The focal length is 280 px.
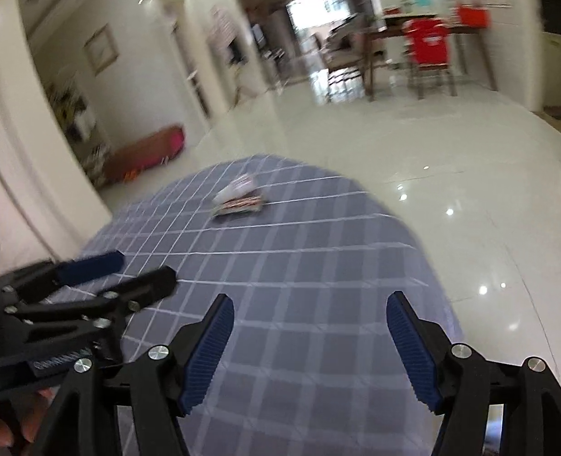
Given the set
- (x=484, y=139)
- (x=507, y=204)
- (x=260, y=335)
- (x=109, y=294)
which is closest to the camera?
(x=109, y=294)

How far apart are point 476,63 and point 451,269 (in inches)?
109.05

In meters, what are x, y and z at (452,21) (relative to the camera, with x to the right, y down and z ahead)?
(1.724, -2.180, 1.881)

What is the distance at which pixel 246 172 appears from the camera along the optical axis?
385mm

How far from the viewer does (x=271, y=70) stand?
13.540ft

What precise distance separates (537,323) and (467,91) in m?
2.491

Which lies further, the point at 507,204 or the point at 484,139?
the point at 484,139

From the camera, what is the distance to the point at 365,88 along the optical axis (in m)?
2.552

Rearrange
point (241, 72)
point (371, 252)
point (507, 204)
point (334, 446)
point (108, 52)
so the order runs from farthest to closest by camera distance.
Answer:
point (241, 72) > point (108, 52) > point (507, 204) > point (371, 252) > point (334, 446)

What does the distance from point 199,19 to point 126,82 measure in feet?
5.075

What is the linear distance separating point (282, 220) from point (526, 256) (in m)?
1.082

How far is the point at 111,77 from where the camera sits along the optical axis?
249.3cm

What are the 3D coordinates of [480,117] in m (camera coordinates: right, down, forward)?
(1.552, -0.885, 1.653)

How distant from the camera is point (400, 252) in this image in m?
0.191

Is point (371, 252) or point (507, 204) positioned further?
point (507, 204)

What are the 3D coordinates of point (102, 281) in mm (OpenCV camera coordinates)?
(-233, 69, 304)

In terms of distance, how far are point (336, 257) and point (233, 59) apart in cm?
423.1

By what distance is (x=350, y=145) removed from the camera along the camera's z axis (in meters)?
1.838

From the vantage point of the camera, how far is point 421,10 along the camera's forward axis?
104.45 inches

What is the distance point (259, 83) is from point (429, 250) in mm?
3821

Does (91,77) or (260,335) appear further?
(91,77)

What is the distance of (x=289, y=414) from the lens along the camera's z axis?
0.122 metres

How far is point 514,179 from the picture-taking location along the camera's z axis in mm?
1079
